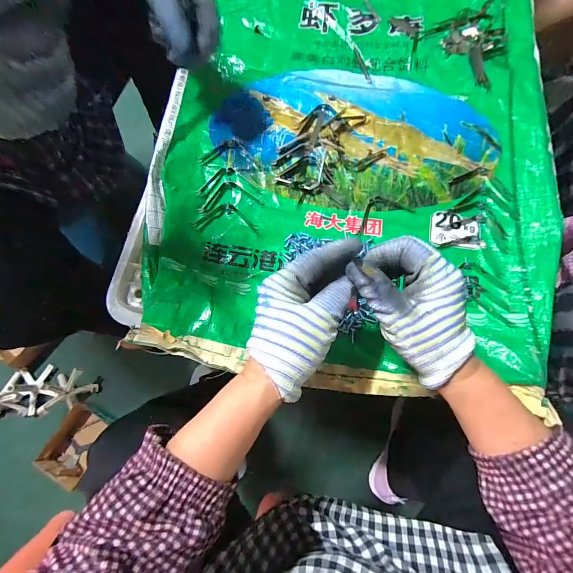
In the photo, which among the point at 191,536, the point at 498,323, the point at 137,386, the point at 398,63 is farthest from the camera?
the point at 137,386

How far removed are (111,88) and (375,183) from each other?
0.548 meters

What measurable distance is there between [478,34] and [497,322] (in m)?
0.408

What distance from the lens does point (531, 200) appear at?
1.241 feet

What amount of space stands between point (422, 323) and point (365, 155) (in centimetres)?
26.5

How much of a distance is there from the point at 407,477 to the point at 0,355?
2.897 feet

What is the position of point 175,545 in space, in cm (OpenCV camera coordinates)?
(-7.3, 17.0, 21.0)

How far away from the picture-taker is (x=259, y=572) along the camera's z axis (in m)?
0.347

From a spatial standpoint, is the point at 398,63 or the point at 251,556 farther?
the point at 398,63

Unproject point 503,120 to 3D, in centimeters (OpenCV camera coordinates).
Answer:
(28.3, -21.6, 41.8)

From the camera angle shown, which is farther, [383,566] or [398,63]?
[398,63]

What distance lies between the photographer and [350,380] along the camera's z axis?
323mm

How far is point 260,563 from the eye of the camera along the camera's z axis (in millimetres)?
349

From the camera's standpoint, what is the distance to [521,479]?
241 mm

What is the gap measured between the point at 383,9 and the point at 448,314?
0.502 meters

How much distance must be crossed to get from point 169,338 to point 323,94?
378mm

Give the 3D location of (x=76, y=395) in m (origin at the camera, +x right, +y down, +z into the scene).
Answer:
(-0.459, 0.237, 0.700)

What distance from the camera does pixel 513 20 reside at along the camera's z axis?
45.0 cm

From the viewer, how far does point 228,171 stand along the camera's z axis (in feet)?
1.340

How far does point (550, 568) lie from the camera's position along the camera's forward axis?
0.747 feet

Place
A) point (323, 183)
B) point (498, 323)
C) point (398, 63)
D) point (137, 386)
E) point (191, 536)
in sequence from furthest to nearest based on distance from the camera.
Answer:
point (137, 386) > point (398, 63) > point (323, 183) > point (498, 323) > point (191, 536)

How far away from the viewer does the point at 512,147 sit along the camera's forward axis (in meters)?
0.408

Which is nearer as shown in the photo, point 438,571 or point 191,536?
point 191,536
